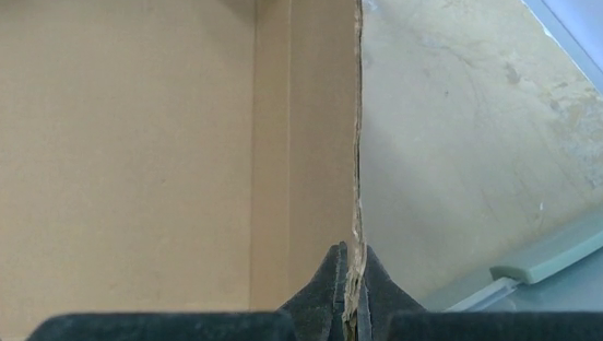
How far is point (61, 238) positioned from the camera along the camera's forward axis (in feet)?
1.173

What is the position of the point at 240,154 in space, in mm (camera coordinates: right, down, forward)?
(-45, -12, 371)

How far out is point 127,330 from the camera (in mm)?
36

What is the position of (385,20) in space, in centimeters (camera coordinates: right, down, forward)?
(8.1, -14.5, 44.7)

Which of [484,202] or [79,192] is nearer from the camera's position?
[79,192]

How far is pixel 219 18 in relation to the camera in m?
0.358

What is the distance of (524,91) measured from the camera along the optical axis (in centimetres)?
46.0

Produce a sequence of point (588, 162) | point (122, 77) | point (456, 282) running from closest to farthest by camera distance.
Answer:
point (122, 77), point (456, 282), point (588, 162)

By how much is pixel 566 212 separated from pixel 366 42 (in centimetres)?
26.2

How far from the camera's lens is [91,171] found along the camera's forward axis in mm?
357

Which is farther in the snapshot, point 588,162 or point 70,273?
point 588,162

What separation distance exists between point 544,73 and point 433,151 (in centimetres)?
15.6

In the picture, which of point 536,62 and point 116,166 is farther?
point 536,62

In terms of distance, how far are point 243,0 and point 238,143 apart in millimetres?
107

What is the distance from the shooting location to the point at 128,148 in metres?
0.359

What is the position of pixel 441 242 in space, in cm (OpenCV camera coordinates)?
(13.0, 6.6, 42.8)

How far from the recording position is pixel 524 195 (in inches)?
17.53

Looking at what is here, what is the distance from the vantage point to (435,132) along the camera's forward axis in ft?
1.445

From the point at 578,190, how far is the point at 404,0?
261 mm

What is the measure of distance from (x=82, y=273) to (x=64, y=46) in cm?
16.1

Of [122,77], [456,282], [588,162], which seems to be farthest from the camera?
[588,162]

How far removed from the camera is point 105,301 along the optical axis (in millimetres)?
366

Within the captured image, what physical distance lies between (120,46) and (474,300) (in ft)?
0.996
